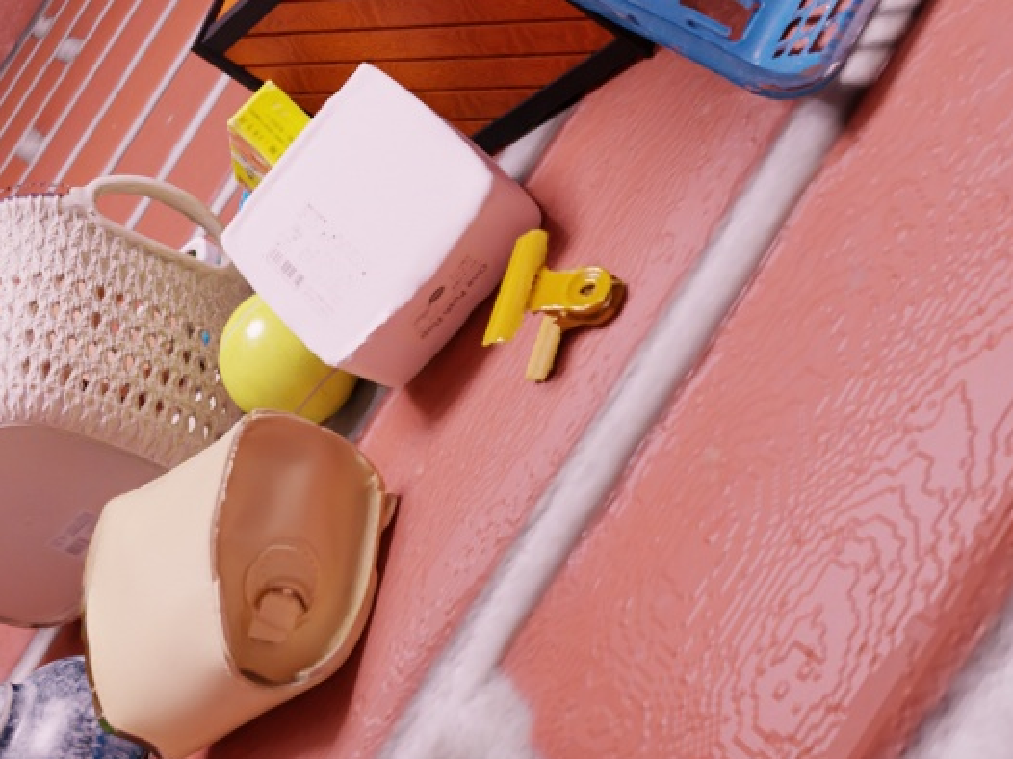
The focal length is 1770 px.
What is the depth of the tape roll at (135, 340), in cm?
107.5
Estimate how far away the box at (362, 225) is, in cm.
76.5
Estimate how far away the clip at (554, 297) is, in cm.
65.9
